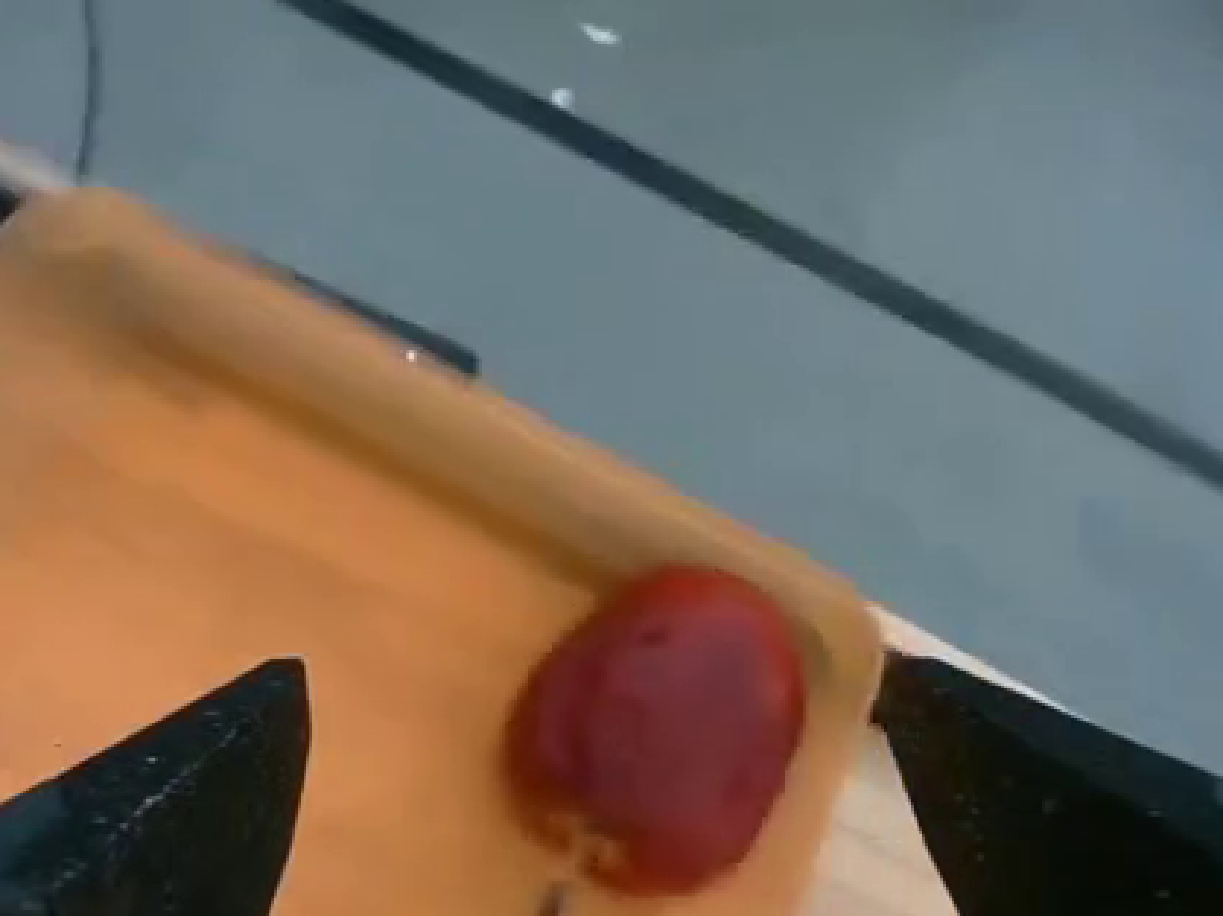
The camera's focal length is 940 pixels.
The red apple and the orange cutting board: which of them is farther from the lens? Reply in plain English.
The orange cutting board, I'd say.

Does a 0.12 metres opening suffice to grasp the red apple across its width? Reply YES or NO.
YES.

